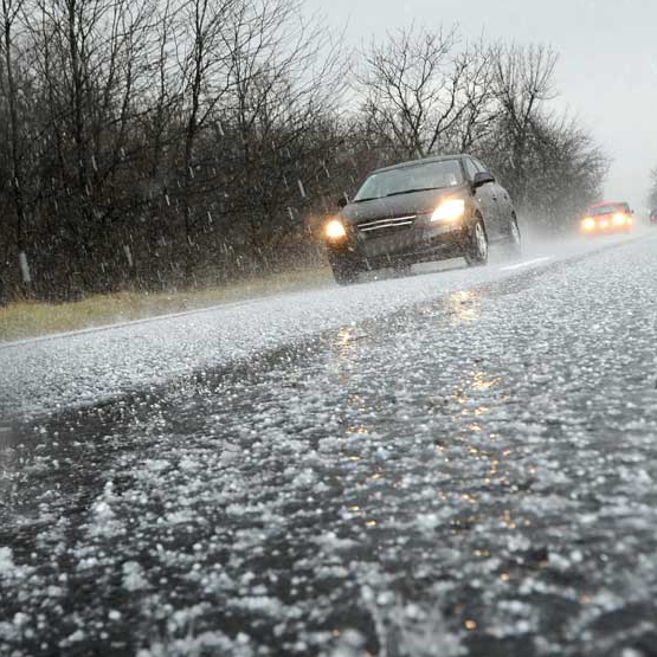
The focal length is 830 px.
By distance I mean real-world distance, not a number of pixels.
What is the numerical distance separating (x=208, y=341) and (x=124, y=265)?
11252 mm

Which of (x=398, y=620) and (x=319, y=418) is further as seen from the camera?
(x=319, y=418)

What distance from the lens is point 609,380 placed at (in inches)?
98.5

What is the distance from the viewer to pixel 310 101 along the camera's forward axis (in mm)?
17095

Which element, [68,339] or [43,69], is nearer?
[68,339]

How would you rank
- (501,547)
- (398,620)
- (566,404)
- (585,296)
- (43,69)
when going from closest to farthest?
(398,620) → (501,547) → (566,404) → (585,296) → (43,69)

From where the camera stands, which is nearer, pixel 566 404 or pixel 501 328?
pixel 566 404

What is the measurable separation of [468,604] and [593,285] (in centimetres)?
513

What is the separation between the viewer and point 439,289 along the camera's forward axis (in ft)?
24.0

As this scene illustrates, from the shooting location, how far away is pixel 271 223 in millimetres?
17632

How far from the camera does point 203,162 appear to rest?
1637 centimetres

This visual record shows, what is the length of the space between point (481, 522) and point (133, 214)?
50.6 feet

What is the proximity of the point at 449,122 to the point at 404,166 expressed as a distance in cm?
2117

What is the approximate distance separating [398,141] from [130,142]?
54.9 ft

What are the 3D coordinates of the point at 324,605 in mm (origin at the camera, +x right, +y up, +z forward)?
(-5, -368, 1103)

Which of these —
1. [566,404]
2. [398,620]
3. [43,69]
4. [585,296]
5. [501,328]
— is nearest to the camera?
[398,620]

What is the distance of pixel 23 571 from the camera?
4.75ft

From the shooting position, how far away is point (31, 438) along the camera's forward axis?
287cm

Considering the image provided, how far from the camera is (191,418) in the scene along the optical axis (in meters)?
2.81

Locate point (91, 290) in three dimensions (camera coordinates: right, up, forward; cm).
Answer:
(-432, 69, 1524)

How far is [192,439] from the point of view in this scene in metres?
2.44

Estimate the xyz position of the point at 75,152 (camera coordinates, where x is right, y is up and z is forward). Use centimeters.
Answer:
(-466, 325, 1538)

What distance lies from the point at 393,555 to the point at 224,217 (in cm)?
1606
